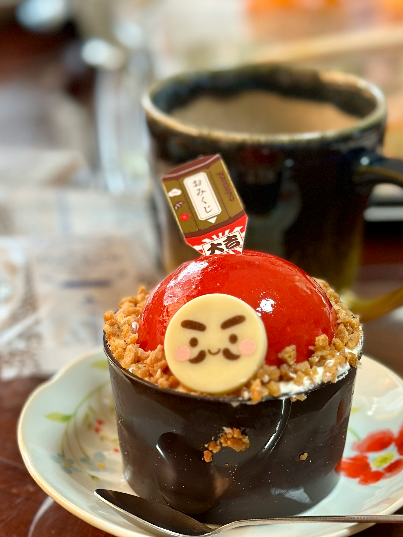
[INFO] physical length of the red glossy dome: 5 centimetres
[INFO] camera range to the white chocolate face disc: 26 centimetres
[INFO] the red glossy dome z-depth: 27 centimetres
